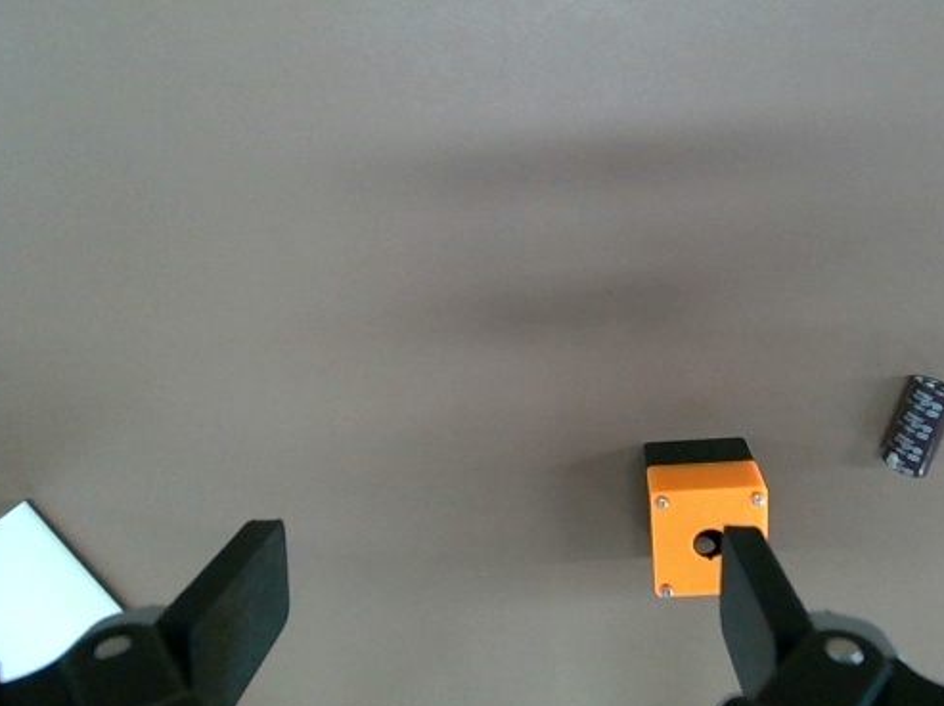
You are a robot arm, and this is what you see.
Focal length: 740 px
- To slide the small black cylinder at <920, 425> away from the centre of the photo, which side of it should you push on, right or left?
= left
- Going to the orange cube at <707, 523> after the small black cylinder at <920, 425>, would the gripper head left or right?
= left
